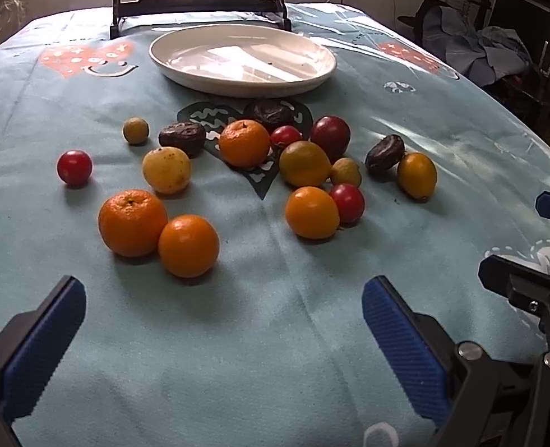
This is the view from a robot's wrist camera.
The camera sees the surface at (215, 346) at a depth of 7 inches.
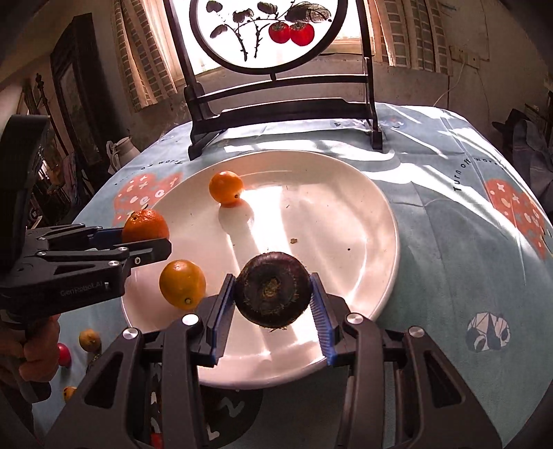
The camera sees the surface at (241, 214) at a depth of 9 inches.
